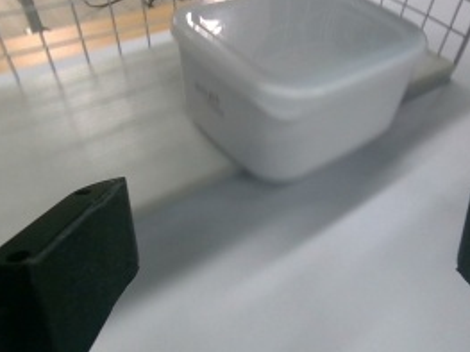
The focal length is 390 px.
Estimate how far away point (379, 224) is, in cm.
23.2
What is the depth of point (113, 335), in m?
0.176
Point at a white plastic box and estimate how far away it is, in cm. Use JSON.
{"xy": [299, 79], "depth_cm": 17.6}
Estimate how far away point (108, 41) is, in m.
0.318
